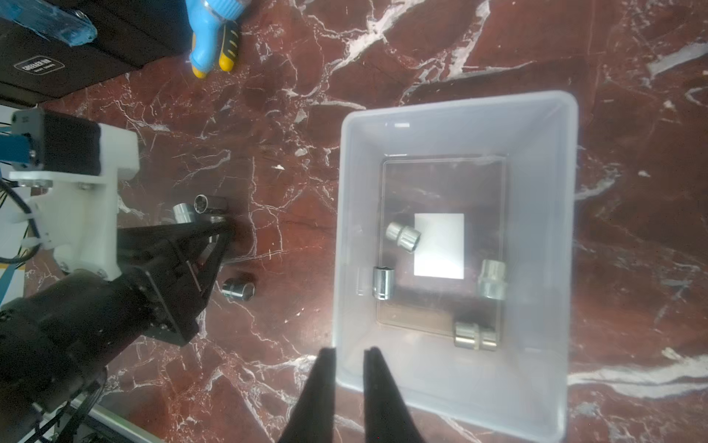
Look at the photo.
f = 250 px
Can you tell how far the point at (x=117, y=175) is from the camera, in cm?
About 16.1 centimeters
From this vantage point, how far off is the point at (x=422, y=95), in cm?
About 18.2 centimeters
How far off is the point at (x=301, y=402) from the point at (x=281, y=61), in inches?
About 9.4 inches
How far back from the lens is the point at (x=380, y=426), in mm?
About 61 millimeters
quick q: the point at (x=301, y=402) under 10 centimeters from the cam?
Yes
